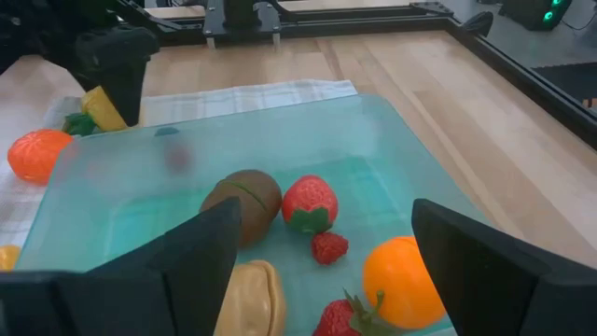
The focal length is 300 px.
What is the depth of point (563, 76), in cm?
217.4
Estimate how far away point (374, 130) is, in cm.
28.5
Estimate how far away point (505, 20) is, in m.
2.893
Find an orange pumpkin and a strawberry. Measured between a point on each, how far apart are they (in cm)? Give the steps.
Orange pumpkin: pixel (34, 152), depth ≈ 26.1 cm
Strawberry: pixel (328, 243), depth ≈ 21.9 cm
Offset in the image plane ≈ 26.1 cm
Depth offset = 26.1 - 21.9 = 4.2 cm
Total distance = √(offset in the image plane² + depth offset²) = √(26.1² + 4.2²) = 26.4 cm
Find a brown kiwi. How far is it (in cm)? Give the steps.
Position in the image: (249, 185)
Opposite edges: (221, 181), (269, 224)
Apparent size = √((269 - 221)² + (224 - 181)²) = 64 px
Actual size ≈ 4.8 cm
Distance = focal length · actual size / apparent size = 300 · 4.8 / 64 = 22.5 cm
